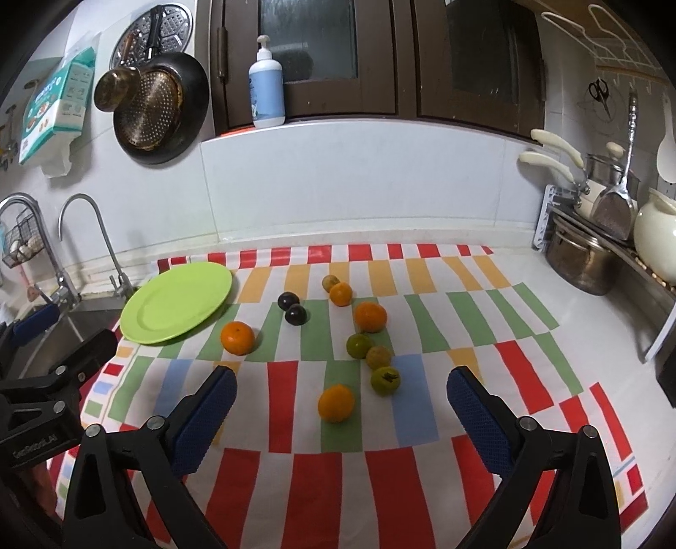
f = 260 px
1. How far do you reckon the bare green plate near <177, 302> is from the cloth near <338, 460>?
0.353 m
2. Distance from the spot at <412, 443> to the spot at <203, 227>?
0.500 m
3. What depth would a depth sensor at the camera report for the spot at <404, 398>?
0.236 m
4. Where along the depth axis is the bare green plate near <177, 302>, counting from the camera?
0.374 m
